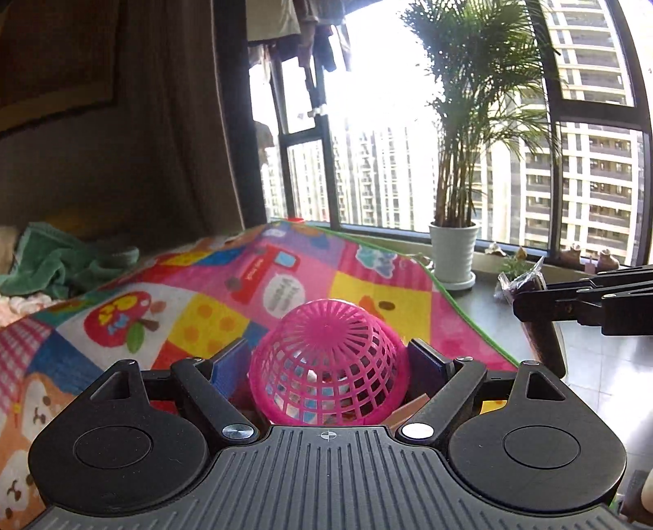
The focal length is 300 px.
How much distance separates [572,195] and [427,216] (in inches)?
46.03

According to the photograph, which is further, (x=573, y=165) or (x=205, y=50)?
(x=573, y=165)

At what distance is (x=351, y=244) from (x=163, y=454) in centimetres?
64.3

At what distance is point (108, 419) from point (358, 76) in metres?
2.694

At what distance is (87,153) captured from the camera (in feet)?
2.626

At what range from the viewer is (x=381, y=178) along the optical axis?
252.9cm

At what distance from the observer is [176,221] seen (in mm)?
904

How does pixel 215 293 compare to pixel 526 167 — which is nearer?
pixel 215 293

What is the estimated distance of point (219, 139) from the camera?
70.3 centimetres

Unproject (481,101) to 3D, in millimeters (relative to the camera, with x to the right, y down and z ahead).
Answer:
(898, -987, 1425)

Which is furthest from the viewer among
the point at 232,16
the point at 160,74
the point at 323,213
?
the point at 323,213

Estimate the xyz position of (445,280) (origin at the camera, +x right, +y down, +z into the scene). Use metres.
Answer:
(0.731, 0.064, 1.805)

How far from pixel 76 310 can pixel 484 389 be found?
1.949 feet

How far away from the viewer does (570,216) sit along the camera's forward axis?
1.468 meters

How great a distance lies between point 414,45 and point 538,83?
0.885 meters

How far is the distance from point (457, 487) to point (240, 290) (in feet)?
1.565

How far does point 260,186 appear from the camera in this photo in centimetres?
111.4

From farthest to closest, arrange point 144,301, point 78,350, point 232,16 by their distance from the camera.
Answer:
1. point 232,16
2. point 144,301
3. point 78,350

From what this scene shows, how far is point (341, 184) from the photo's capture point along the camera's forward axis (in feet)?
9.303

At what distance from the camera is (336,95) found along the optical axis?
246.9 cm

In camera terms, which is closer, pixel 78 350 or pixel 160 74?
pixel 78 350

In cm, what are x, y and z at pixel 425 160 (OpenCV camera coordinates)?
(74.3, -84.3, 214.8)

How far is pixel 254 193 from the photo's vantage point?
1094 mm
